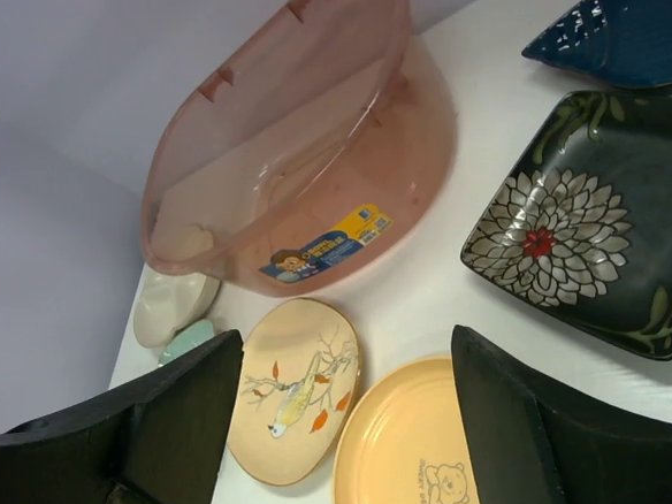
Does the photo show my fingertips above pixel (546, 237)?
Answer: No.
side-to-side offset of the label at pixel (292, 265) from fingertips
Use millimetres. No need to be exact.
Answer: Looks like 65 mm to the left.
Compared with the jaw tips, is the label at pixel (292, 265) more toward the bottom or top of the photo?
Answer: The label at pixel (292, 265) is nearer the top of the photo than the jaw tips.
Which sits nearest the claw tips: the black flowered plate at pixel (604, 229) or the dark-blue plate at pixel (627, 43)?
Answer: That's the black flowered plate.
